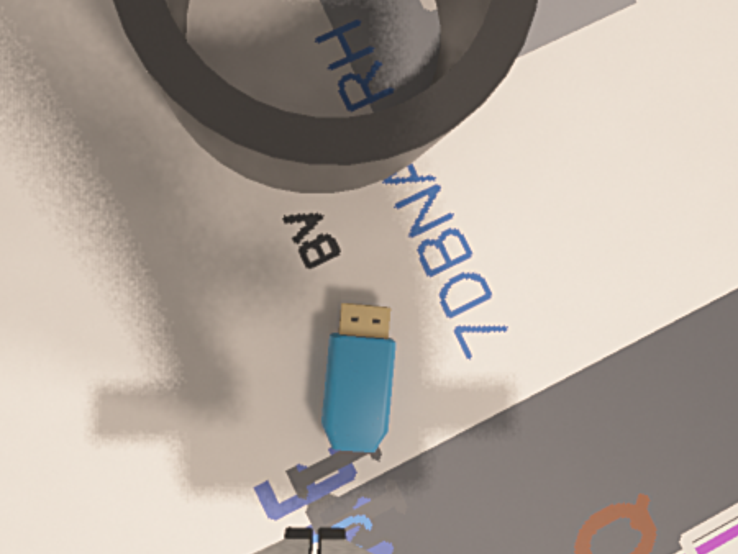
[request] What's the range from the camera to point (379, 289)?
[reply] I'd say 7.2 inches.
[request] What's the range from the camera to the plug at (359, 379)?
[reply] I'd say 6.8 inches.
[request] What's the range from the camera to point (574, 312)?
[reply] I'd say 7.6 inches.
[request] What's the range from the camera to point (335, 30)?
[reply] I'd say 7.1 inches.
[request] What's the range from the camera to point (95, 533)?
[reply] I'd say 6.8 inches.
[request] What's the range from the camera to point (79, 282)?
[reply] I'd say 6.7 inches.
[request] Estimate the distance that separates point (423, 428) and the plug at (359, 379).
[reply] My estimate is 1.1 inches.
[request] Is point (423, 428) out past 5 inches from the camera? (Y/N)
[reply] Y
